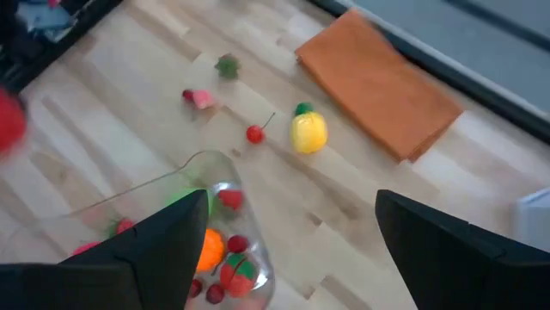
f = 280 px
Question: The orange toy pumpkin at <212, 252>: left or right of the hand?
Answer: Left

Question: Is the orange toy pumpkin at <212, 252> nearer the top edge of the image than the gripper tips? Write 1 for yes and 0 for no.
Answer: 0

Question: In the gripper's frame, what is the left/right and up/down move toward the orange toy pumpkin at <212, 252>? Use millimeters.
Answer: 85 millimeters to the left, 169 millimeters down

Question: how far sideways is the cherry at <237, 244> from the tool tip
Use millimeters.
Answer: 58 millimeters to the left

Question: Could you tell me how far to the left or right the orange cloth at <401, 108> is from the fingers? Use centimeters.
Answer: 16.9 centimeters to the right

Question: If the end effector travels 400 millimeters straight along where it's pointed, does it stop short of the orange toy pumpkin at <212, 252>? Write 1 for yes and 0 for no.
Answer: 0

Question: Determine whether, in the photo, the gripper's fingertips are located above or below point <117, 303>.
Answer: Above

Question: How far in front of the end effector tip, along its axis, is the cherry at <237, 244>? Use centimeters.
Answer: 19.3 centimeters

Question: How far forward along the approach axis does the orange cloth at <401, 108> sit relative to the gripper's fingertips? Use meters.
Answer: 0.299 meters

